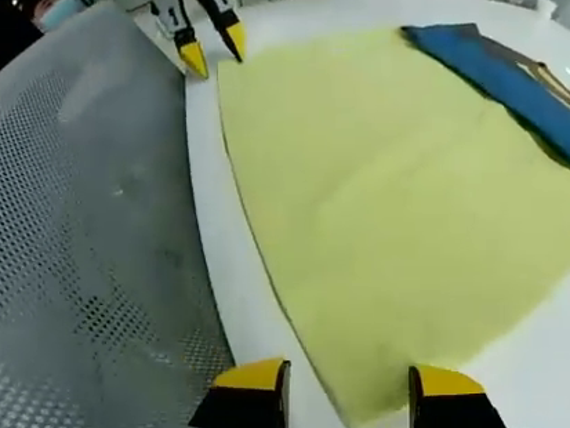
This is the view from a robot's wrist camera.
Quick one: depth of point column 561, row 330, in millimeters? 98 millimeters
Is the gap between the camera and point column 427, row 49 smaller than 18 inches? Yep
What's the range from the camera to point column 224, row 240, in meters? 0.17 meters
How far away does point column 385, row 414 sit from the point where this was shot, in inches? 4 inches
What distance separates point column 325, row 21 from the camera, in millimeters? 384 millimeters
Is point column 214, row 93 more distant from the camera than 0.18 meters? Yep
